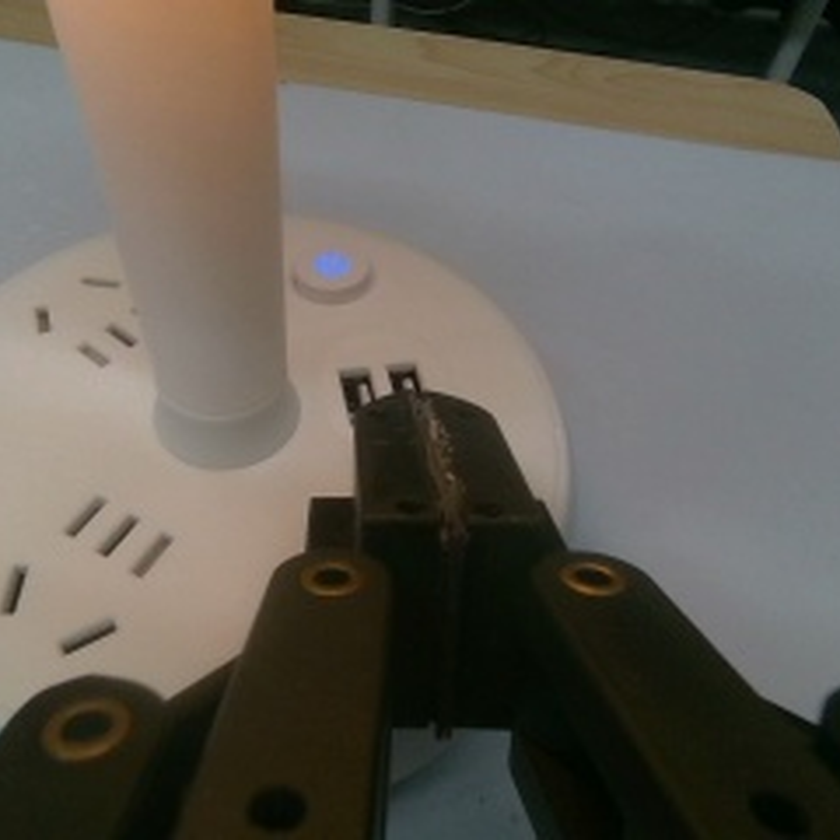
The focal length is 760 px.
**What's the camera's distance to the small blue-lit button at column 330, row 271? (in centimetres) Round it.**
15

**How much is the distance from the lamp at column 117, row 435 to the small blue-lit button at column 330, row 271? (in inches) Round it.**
2

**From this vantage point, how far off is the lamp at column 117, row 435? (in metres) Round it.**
0.13

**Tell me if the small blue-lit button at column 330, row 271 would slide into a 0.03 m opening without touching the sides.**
Yep.

